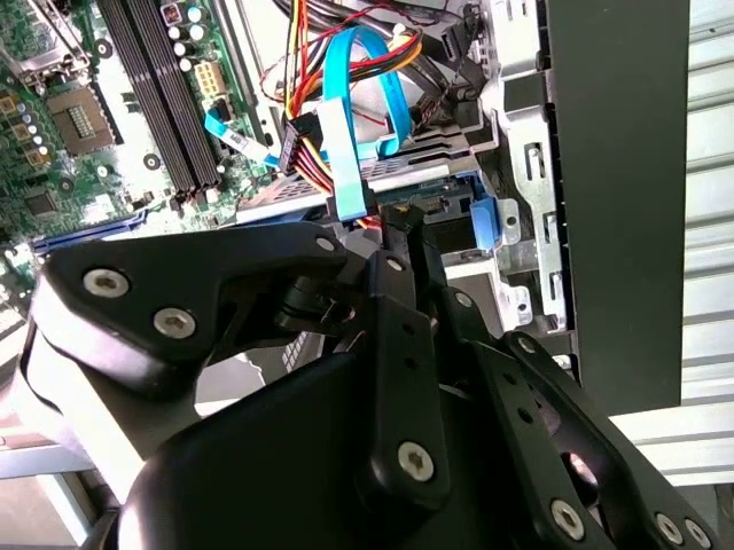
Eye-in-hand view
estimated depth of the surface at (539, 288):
170 mm
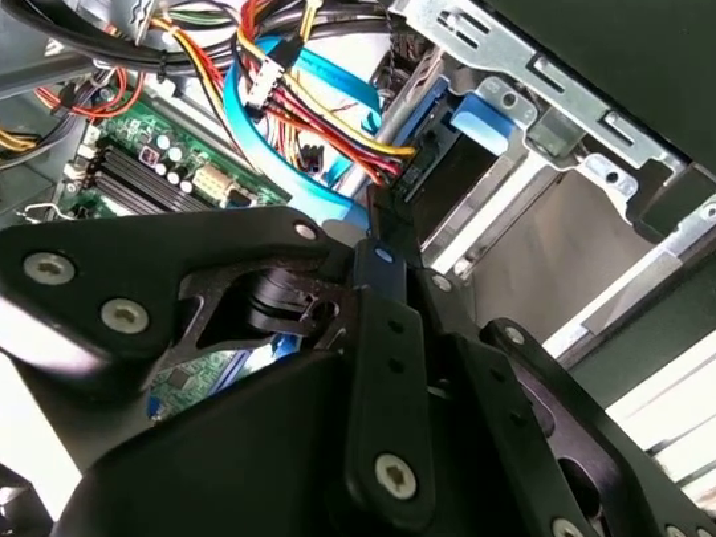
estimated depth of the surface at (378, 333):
91 mm
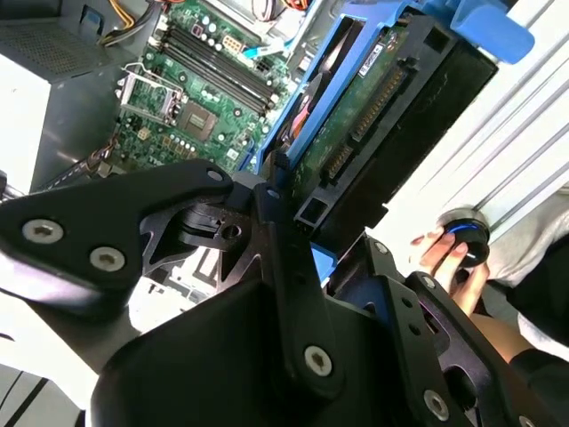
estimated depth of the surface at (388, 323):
89 mm
